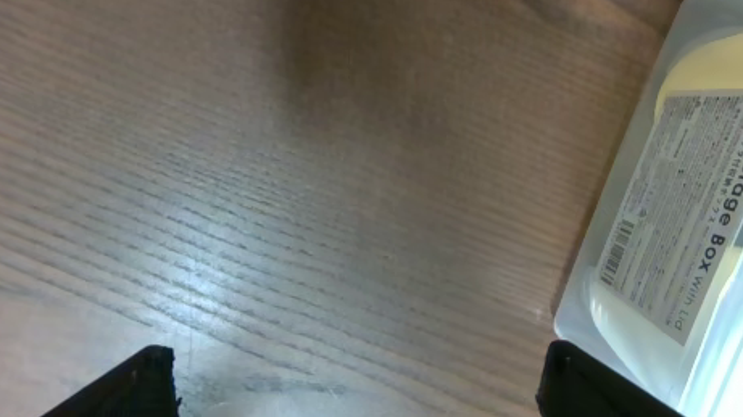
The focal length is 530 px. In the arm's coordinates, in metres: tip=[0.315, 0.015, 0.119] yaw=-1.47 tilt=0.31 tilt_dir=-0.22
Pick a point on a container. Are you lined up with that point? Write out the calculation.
Container: at (709, 297)
Going straight down, the gripper lands at: (315, 218)
Gap right in the image ≈ 0.108 m
Gap up in the image ≈ -0.004 m
Image right, in the arm's axes = (cos(yaw), sin(yaw)) = (cos(-1.47), sin(-1.47)) = (0.101, -0.995)
Image up, in the arm's axes = (-sin(yaw), cos(yaw)) = (0.995, 0.101)
Move = gap right · image right + gap up · image up = 0.108 · (0.101, -0.995) + (-0.004) · (0.995, 0.101) = (0.007, -0.108) m
New position = tip + move = (0.315, 0.015) + (0.007, -0.108) = (0.322, -0.093) m
Length of the move = √(0.007² + (-0.108)²) = 0.108 m
Lined up (within 0.02 m)? 0.108 ≥ 0.02, so no
